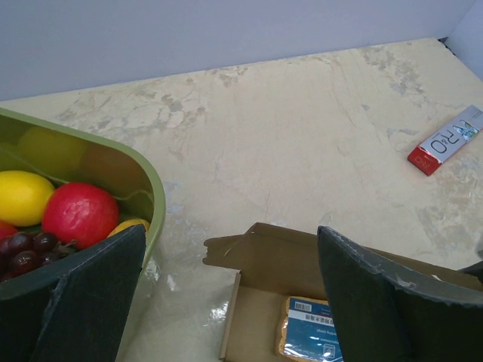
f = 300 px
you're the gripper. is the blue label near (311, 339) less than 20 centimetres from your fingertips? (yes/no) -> No
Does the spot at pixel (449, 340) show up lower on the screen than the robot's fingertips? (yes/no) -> Yes.
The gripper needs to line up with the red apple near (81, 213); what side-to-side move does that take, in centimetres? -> 16.7 centimetres to the left, more or less.
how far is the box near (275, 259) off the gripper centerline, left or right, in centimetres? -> About 4.0 centimetres to the right, I think.
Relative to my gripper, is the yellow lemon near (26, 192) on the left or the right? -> Left for the yellow lemon near (26, 192).
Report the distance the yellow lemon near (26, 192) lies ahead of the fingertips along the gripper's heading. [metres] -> About 0.136 metres.
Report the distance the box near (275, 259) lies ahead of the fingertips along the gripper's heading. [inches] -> The box near (275, 259) is 2.6 inches ahead.
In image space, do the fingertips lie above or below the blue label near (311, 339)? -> In the picture, the fingertips are above the blue label near (311, 339).
